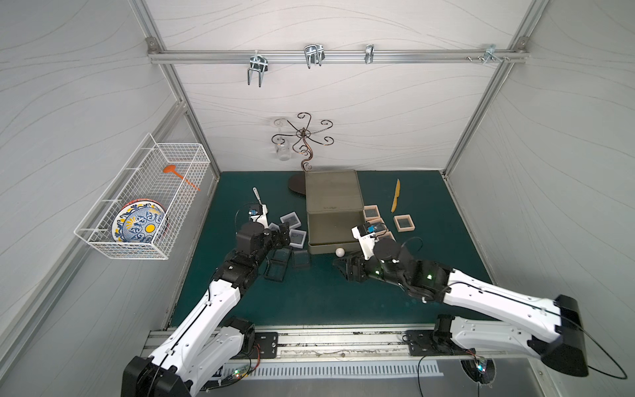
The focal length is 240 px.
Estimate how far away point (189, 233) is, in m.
1.023
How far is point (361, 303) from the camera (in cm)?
83.4
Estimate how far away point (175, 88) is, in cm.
89.4
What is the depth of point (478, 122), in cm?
101.9
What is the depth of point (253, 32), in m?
0.788
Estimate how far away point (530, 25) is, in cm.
75.6
